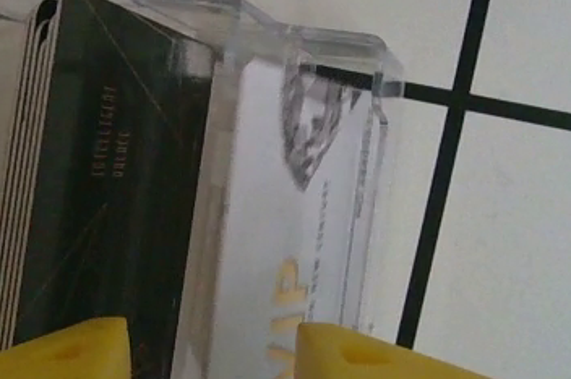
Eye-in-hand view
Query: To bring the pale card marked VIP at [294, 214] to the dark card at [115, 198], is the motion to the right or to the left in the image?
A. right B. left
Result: B
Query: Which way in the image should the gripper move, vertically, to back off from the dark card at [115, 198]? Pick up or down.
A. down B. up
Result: A
